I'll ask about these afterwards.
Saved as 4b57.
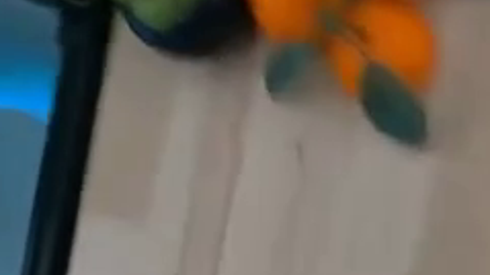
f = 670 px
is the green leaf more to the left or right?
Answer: Right.
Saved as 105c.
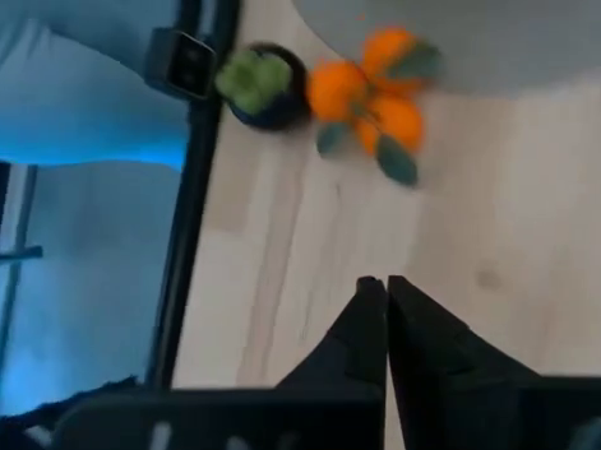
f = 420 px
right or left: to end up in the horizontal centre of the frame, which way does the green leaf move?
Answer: Left.
